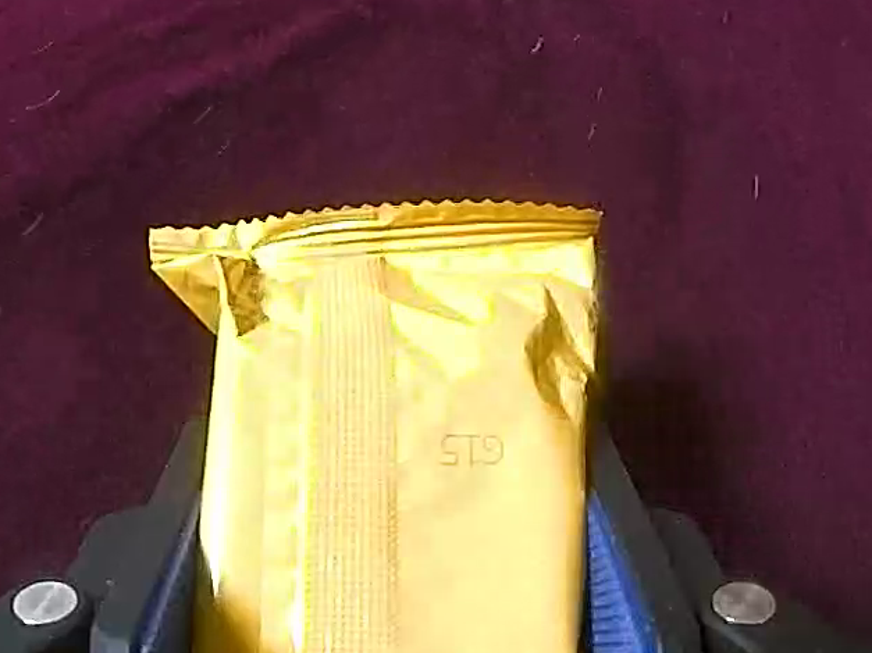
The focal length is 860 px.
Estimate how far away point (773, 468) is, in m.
0.15
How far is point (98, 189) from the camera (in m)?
0.24
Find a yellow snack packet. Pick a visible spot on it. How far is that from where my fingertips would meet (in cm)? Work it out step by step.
Where the fingertips would meet: pixel (396, 464), depth: about 12.9 cm
Yellow snack packet: pixel (405, 356), depth: about 10.8 cm
Ahead = object depth - fingertip depth = 10.8 - 12.9 = -2.1 cm
Right of the fingertips: about 0.1 cm
Down from the fingertips: about -2.0 cm
Distance = sqrt(ahead^2 + right^2 + down^2) = sqrt((-2.1)^2 + 0.1^2 + (-2.0)^2) = 2.9 cm
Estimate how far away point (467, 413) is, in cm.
10.4
